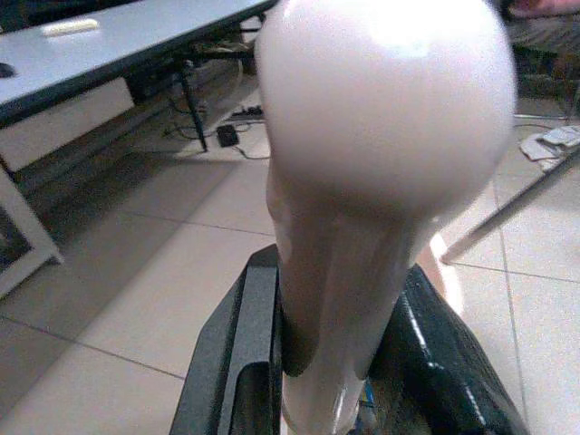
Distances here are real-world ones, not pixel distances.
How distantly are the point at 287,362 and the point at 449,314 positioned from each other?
33 millimetres

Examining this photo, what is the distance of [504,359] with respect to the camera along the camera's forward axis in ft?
2.514

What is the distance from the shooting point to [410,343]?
6.1 cm

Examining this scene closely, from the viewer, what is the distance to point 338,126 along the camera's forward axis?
53 mm

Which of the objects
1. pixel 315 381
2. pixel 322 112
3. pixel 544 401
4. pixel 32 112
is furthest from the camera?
pixel 544 401

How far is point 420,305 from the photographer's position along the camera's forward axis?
0.216 feet

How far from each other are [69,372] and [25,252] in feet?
1.459

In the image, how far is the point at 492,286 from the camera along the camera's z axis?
0.902m

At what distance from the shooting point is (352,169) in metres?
0.053

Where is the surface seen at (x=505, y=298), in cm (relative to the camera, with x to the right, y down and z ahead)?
(49.5, 19.0, 87.5)

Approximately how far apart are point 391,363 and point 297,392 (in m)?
0.028

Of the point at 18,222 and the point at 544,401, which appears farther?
the point at 18,222

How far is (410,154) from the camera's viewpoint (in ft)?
0.172

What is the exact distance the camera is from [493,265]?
0.951 m

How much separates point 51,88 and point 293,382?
56.4 centimetres

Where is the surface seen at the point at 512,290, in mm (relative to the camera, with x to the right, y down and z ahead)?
(521, 174, 890)

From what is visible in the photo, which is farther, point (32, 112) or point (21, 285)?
point (21, 285)

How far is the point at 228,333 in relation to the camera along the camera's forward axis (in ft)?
0.207

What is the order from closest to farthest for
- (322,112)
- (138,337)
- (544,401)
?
(322,112) → (544,401) → (138,337)

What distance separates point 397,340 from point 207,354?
0.106 feet

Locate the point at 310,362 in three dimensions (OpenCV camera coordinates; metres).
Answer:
(0.003, 0.027, 0.070)

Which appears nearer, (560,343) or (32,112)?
(32,112)
